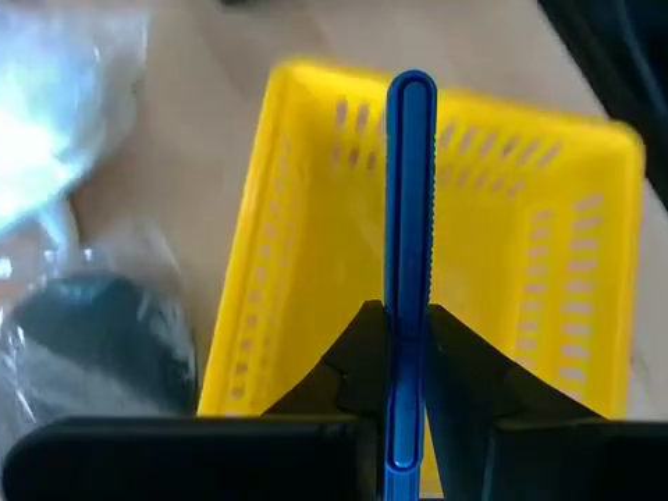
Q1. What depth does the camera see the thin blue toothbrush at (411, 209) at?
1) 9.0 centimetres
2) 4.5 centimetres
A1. 1) 9.0 centimetres

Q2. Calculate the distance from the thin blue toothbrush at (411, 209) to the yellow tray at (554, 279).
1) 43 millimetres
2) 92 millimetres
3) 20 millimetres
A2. 2) 92 millimetres

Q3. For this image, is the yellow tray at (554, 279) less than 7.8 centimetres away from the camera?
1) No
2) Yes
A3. 1) No

